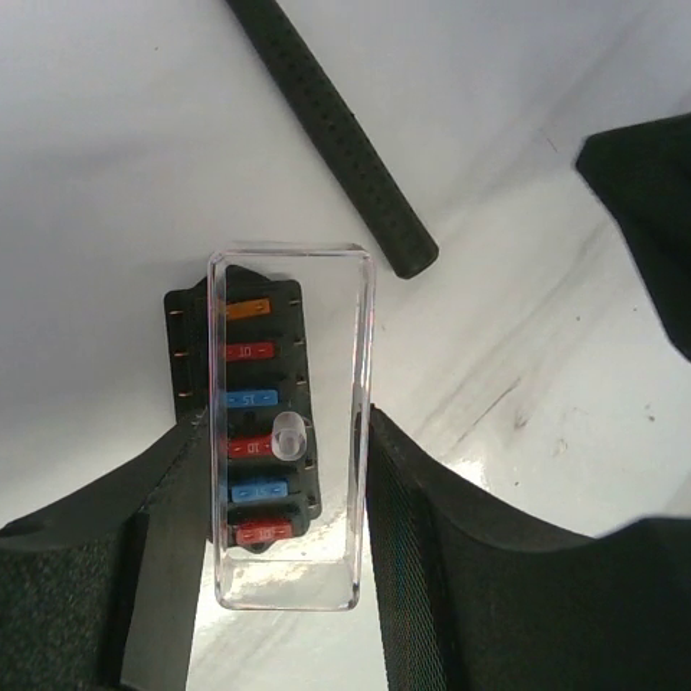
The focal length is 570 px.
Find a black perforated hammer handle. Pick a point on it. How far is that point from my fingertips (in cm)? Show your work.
Where the fingertips would meet: at (265, 415), depth ≈ 15.0 cm
Black perforated hammer handle: at (336, 133), depth ≈ 20.7 cm
Forward = object depth − fingertip depth = 20.7 − 15.0 = 5.7 cm
Right of the fingertips ≈ 2.3 cm
Down from the fingertips ≈ -9.7 cm
Straight-line distance = √(forward² + right² + down²) = √(5.7² + 2.3² + (-9.7)²) = 11.5 cm
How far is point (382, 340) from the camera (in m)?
0.230
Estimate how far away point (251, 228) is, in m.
0.219
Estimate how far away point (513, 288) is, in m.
0.238
